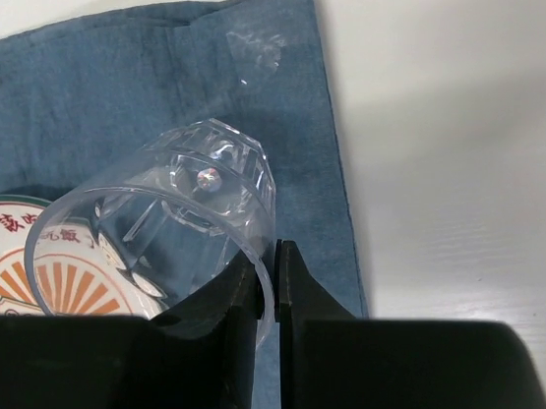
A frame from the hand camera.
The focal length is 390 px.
pixel (209,93) depth:
20.6 centimeters
depth of pixel (164,219):
21.0 centimeters
pixel (25,43) camera range:
22.6 centimeters
distance from camera to pixel (160,97):
21.3 centimeters
